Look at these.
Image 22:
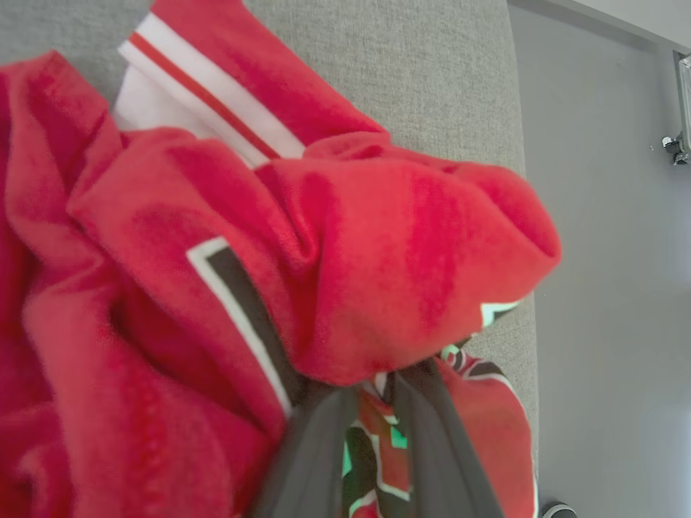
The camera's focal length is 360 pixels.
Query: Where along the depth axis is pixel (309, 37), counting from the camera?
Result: 16.3 cm.
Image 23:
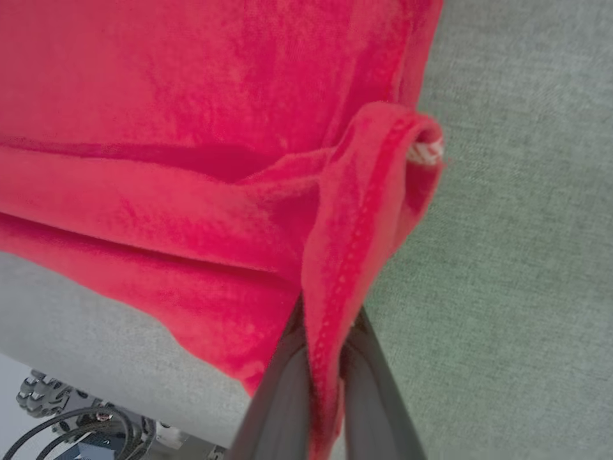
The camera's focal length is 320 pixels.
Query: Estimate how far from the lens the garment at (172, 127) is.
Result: 12.8 cm.
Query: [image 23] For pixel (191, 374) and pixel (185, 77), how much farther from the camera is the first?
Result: 5.3 cm.
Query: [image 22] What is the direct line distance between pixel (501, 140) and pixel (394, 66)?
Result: 7.9 cm.
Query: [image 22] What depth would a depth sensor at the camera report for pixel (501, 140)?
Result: 20.7 cm.
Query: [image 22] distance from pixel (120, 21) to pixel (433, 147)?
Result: 14.3 cm.
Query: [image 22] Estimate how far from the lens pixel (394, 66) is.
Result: 18.0 cm.
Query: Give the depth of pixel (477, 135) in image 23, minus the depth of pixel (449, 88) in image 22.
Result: -9.0 cm.
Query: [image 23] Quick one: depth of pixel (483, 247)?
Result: 11.2 cm.
